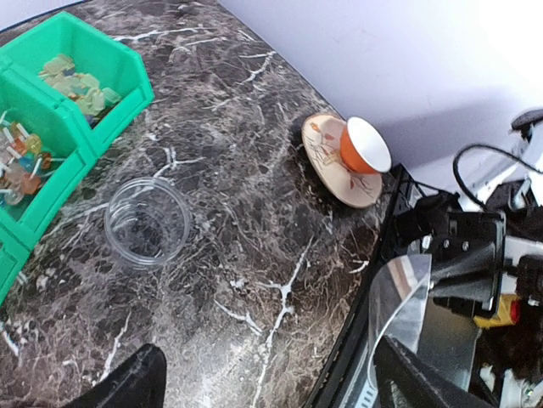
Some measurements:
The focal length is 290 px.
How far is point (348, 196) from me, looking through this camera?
It's about 496 millimeters away.
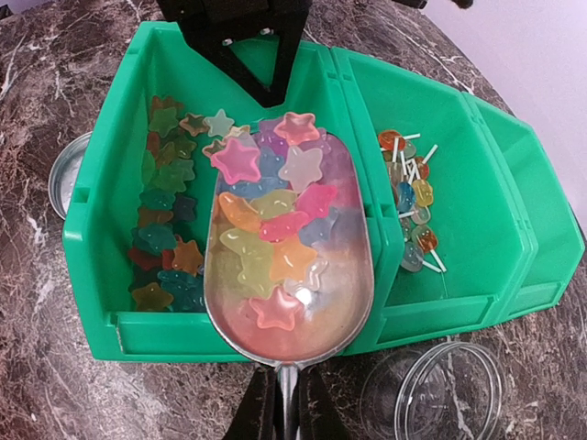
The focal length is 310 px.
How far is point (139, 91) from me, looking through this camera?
It's about 145 millimeters away.
